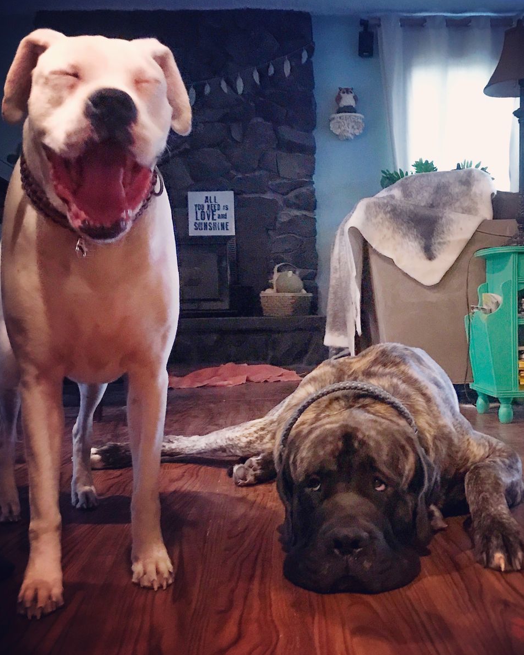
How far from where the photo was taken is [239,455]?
220cm

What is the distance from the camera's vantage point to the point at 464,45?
6509mm

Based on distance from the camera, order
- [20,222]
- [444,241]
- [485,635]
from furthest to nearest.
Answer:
[444,241] → [20,222] → [485,635]

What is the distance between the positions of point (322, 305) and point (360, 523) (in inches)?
217

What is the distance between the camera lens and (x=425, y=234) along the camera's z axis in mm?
3411

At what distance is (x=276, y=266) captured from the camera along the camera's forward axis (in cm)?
628

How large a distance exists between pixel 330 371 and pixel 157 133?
3.21 feet

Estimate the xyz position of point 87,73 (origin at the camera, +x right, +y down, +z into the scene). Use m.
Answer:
(-0.31, -0.45, 1.04)

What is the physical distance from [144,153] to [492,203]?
3.03 m

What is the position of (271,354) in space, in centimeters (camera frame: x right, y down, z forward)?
(10, 27, 584)

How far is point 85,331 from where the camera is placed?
116 centimetres

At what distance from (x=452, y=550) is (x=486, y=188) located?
2.79 m

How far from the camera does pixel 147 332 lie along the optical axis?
121 cm

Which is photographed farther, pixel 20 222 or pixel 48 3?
pixel 48 3

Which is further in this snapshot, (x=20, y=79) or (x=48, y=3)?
(x=48, y=3)

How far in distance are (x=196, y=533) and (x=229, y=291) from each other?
4.78 metres

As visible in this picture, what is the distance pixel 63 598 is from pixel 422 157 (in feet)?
20.6

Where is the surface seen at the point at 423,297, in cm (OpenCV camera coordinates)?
(93, -17, 342)

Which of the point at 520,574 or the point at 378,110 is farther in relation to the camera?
the point at 378,110

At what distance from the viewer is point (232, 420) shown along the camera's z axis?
10.2 feet

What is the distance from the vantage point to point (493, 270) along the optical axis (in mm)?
3121

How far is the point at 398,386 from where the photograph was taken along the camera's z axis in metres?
1.68

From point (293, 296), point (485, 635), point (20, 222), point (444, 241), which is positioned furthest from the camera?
point (293, 296)
